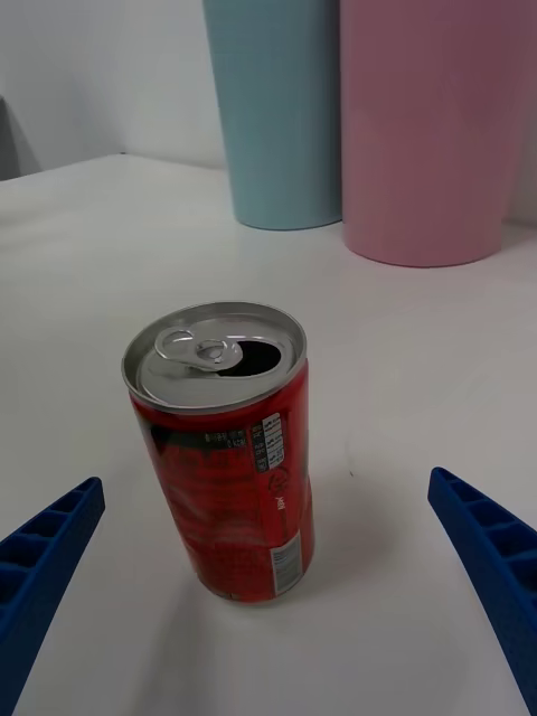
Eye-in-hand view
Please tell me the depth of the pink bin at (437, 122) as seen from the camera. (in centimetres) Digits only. 31.6
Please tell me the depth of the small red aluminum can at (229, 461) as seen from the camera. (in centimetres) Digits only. 11.4
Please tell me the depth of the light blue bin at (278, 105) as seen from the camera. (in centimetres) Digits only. 41.1
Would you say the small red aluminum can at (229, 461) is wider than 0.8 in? Yep.
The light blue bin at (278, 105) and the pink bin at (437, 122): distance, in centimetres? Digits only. 16.2
